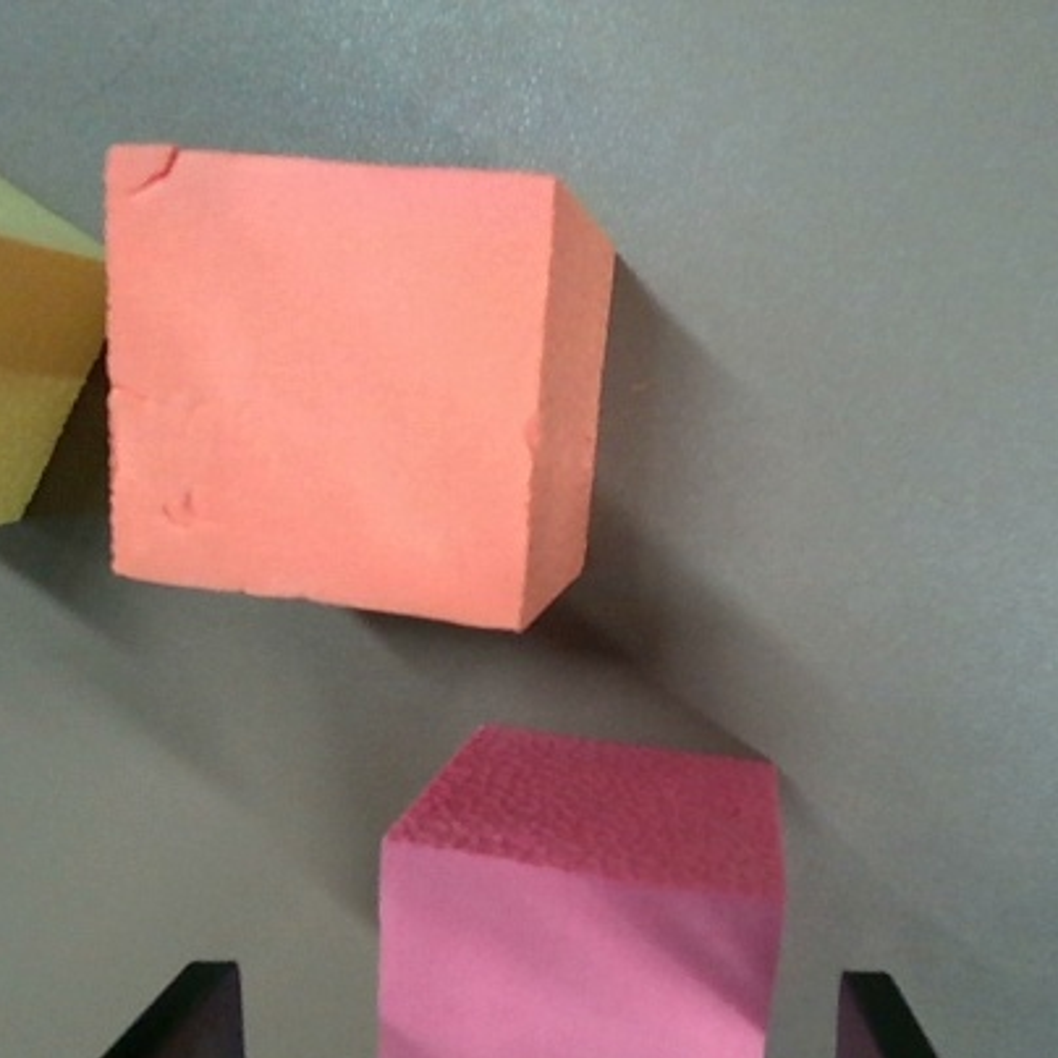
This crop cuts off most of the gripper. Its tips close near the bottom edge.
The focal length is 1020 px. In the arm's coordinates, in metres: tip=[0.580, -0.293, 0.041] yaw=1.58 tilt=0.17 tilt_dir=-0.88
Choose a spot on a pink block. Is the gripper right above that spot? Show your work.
Pink block: pixel (577, 1012)
Going straight down, the gripper lands at: (541, 1023)
Error right in the picture ≈ 0.008 m
Error up in the picture ≈ 0.009 m
Picture right, in the arm's axes = (cos(yaw), sin(yaw)) = (cos(1.58), sin(1.58)) = (-0.009, 1.000)
Picture up, in the arm's axes = (-sin(yaw), cos(yaw)) = (-1.000, -0.009)
Move = error right × picture right + error up × picture up = 0.008 × (-0.009, 1.000) + 0.009 × (-1.000, -0.009) = (-0.009, 0.008) m
Target = tip + move = (0.580, -0.293) + (-0.009, 0.008) = (0.571, -0.285) m
Length of the move = √((-0.009)² + 0.008²) = 0.012 m
Lined up (within 0.02 m)? 0.012 < 0.02, so yes
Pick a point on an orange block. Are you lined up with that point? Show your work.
Orange block: pixel (349, 394)
Going straight down, the gripper lands at: (541, 1023)
Error right in the picture ≈ -0.021 m
Error up in the picture ≈ 0.099 m
Picture right, in the arm's axes = (cos(yaw), sin(yaw)) = (cos(1.58), sin(1.58)) = (-0.009, 1.000)
Picture up, in the arm's axes = (-sin(yaw), cos(yaw)) = (-1.000, -0.009)
Move = error right × picture right + error up × picture up = -0.021 × (-0.009, 1.000) + 0.099 × (-1.000, -0.009) = (-0.099, -0.022) m
Target = tip + move = (0.580, -0.293) + (-0.099, -0.022) = (0.481, -0.315) m
Length of the move = √((-0.099)² + (-0.022)²) = 0.101 m
Lined up (within 0.02 m)? 0.101 ≥ 0.02, so no
